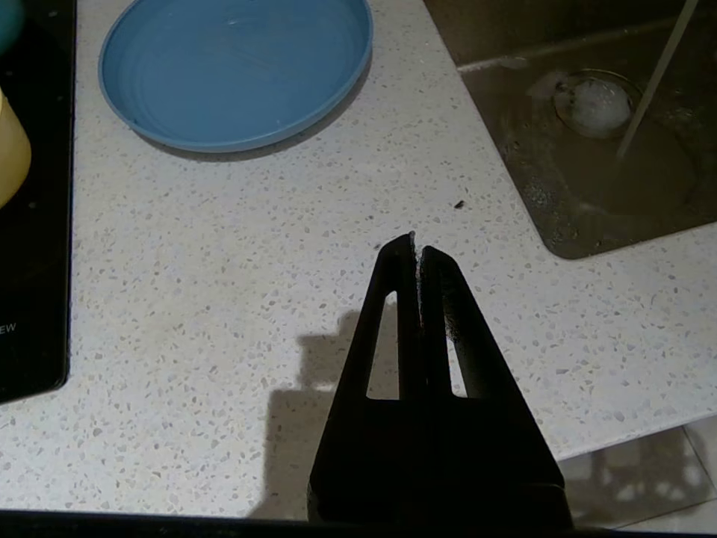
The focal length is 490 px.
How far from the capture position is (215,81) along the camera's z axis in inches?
14.60

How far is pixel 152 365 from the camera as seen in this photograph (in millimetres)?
281

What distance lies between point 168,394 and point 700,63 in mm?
748

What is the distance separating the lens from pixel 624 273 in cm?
28.0

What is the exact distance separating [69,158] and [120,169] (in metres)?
0.035

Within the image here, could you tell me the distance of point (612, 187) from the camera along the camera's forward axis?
56.6cm

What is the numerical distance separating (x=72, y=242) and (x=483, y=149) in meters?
0.278

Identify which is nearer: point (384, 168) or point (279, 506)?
point (279, 506)

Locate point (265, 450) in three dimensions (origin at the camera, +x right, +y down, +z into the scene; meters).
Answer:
(-0.049, 0.095, 0.254)

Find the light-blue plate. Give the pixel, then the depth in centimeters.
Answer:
[234, 68], 37.5 centimeters

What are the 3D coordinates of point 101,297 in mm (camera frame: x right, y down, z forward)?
(-159, 17, 301)

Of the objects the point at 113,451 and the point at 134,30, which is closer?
the point at 113,451

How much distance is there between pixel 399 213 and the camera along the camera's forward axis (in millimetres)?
311

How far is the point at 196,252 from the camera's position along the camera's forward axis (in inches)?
12.21

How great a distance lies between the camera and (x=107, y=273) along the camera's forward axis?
1.008 feet

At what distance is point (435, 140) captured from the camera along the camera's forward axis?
33.4 centimetres

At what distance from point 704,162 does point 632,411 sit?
465 millimetres
